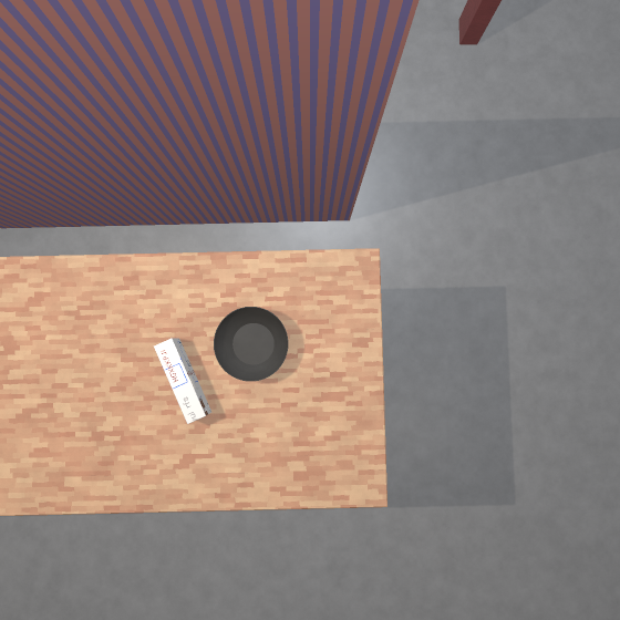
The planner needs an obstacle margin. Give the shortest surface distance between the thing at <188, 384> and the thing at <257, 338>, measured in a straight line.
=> 2 inches
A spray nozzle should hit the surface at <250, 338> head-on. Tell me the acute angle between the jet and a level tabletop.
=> 90 degrees
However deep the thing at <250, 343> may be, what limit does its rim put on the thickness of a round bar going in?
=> 5 inches
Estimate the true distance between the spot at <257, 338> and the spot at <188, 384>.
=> 6 inches
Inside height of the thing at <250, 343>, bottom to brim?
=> 2 inches
